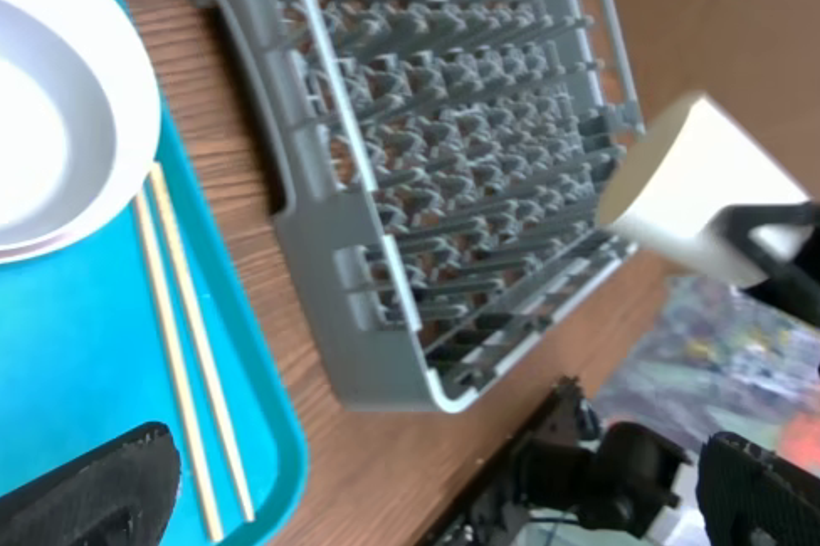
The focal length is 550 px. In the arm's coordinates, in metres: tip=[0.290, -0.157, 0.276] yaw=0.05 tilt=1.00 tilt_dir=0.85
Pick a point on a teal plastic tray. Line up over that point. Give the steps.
Teal plastic tray: pixel (37, 372)
Spot straight below the gripper: (35, 390)
Gap right in the picture ≈ -0.001 m
Gap up in the picture ≈ 0.009 m
Picture right, in the arm's axes = (cos(yaw), sin(yaw)) = (cos(0.05), sin(0.05)) = (0.999, 0.050)
Picture up, in the arm's axes = (-sin(yaw), cos(yaw)) = (-0.050, 0.999)
Move = gap right × picture right + gap up × picture up = -0.001 × (0.999, 0.050) + 0.009 × (-0.050, 0.999) = (-0.001, 0.009) m
Target = tip + move = (0.290, -0.157) + (-0.001, 0.009) = (0.289, -0.148) m
Length of the move = √((-0.001)² + 0.009²) = 0.009 m
Lined up already (within 0.02 m)? 0.009 < 0.02, so yes
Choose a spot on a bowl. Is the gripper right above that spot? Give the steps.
Bowl: pixel (29, 88)
Spot straight below the gripper: (35, 390)
Gap right in the picture ≈ -0.026 m
Gap up in the picture ≈ 0.159 m
Picture right, in the arm's axes = (cos(yaw), sin(yaw)) = (cos(0.05), sin(0.05)) = (0.999, 0.050)
Picture up, in the arm's axes = (-sin(yaw), cos(yaw)) = (-0.050, 0.999)
Move = gap right × picture right + gap up × picture up = -0.026 × (0.999, 0.050) + 0.159 × (-0.050, 0.999) = (-0.034, 0.158) m
Target = tip + move = (0.290, -0.157) + (-0.034, 0.158) = (0.256, 0.001) m
Length of the move = √((-0.034)² + 0.158²) = 0.162 m
Lined up (within 0.02 m)? 0.162 ≥ 0.02, so no
